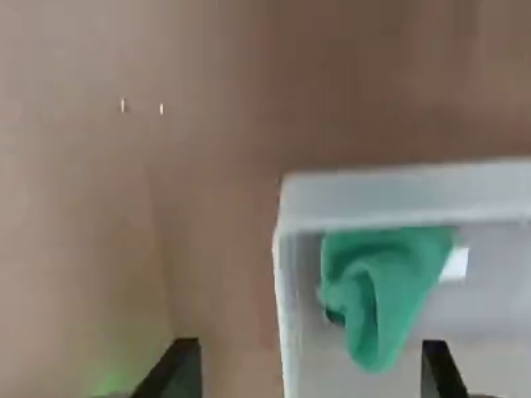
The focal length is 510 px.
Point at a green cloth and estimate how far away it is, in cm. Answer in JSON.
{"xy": [380, 276], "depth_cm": 43.4}
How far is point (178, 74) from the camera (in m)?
0.382
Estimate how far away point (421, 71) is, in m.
0.405
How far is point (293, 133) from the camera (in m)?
0.418
